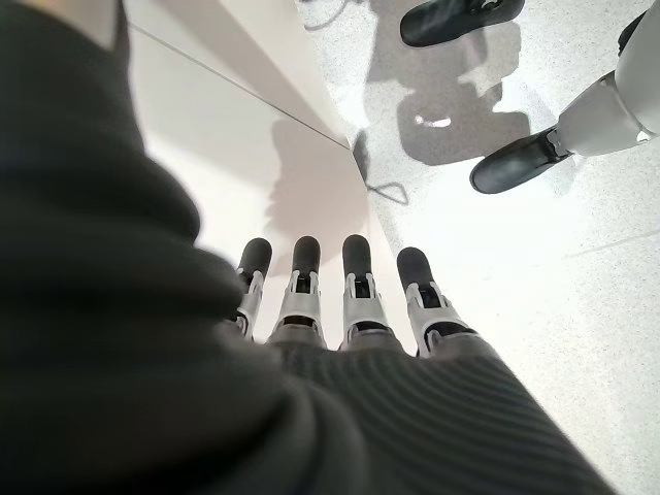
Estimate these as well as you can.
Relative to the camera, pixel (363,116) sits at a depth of 21.3 inches.
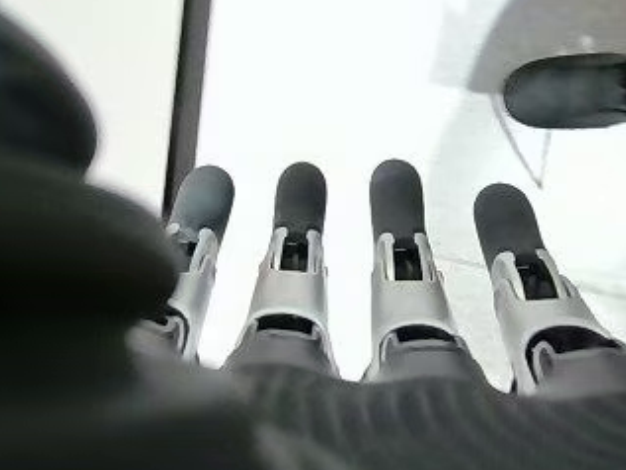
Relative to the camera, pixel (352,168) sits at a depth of 22.6 inches.
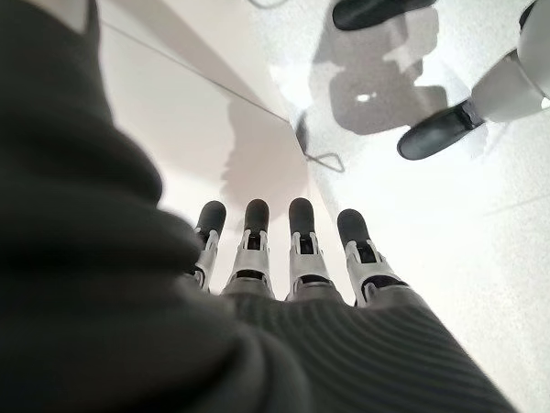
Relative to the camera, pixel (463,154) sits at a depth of 19.7 inches.
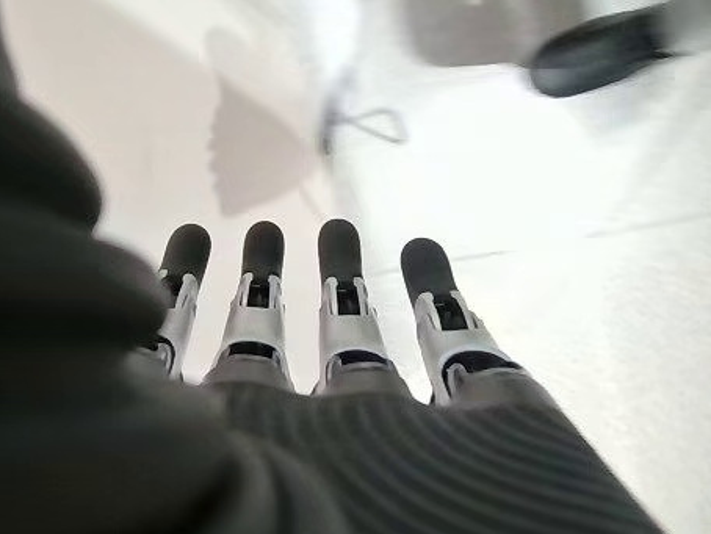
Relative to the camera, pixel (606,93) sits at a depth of 19.8 inches.
